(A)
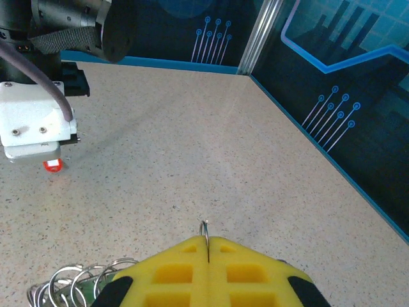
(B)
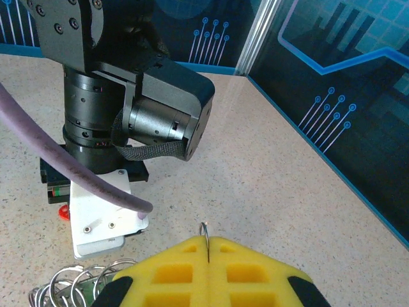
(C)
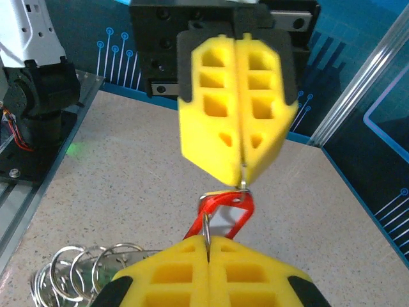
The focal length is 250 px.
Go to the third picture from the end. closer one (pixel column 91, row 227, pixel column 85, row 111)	pixel column 91, row 227
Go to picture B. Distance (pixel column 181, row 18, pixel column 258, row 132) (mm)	405
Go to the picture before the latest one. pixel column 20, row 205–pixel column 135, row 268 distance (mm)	337
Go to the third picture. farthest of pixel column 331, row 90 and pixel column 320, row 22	pixel column 331, row 90
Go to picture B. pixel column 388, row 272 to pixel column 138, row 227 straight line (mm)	443
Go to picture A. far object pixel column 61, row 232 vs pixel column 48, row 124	pixel column 61, row 232
